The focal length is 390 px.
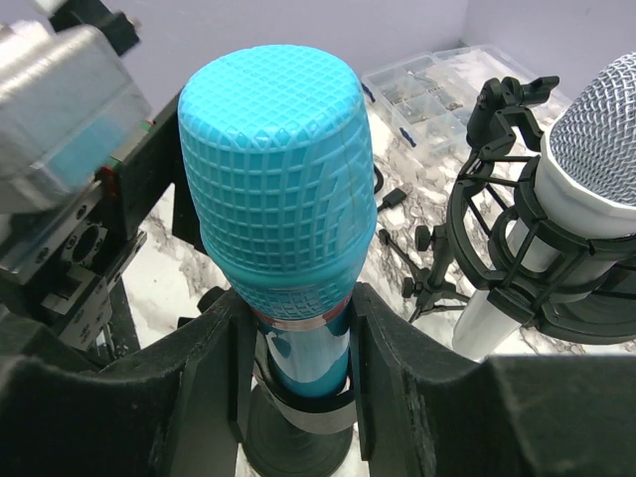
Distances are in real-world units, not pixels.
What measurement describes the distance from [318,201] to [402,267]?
415 millimetres

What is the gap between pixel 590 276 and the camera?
6.00 inches

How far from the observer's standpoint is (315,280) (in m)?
0.089

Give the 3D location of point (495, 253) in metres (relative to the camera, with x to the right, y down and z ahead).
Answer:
(0.079, 0.006, 0.176)

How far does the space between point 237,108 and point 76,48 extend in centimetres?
4.5

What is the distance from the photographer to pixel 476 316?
24.2 centimetres

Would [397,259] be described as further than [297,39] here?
No

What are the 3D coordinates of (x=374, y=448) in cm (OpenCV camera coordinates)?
(1.3, 4.9, 9.1)

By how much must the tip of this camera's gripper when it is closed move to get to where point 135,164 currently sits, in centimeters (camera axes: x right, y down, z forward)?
(-6.5, -4.9, 0.0)

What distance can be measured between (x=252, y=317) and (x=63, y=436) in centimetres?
8.7

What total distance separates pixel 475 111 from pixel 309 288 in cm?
17.8

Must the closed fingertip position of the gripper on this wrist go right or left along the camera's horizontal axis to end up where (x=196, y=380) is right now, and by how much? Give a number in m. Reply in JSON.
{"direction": "left", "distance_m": 0.017}

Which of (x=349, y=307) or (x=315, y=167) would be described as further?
(x=349, y=307)

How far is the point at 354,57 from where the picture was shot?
0.664m

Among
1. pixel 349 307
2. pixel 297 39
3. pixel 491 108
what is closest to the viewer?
pixel 349 307

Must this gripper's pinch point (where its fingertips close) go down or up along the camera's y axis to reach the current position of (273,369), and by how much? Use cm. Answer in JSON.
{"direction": "down", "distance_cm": 3.5}

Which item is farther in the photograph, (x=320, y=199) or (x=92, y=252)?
(x=92, y=252)

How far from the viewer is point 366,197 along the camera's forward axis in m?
0.084

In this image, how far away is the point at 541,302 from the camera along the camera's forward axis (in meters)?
0.140

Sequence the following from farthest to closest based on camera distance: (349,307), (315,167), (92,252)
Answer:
(92,252) > (349,307) > (315,167)

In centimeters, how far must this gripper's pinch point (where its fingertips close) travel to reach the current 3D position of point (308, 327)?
3.6

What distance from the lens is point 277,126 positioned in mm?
65

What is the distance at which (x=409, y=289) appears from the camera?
1.284ft

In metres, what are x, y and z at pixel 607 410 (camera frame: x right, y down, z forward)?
(0.023, 0.013, 0.030)

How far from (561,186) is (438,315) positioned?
1.079ft

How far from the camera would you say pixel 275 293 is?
93 mm
